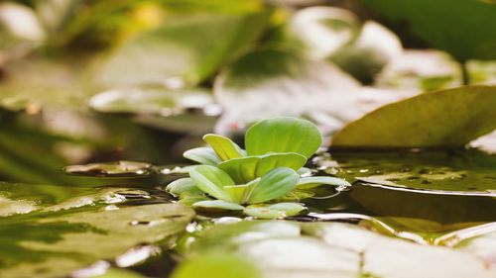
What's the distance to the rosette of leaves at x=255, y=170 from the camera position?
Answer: 454 millimeters.
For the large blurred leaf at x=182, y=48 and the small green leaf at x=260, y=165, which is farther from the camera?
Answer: The large blurred leaf.
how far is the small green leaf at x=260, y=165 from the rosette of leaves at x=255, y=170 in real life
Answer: 7 millimeters.
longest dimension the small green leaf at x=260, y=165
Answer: 41 millimeters.
